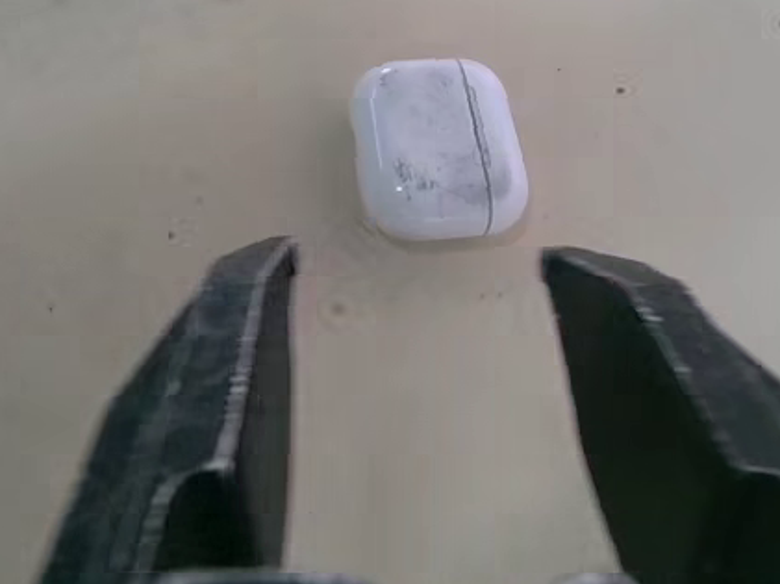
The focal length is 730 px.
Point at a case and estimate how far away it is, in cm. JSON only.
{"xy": [436, 149], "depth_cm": 19.4}
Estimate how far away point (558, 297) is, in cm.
9.4
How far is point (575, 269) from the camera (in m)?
0.09
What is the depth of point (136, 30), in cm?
20.6
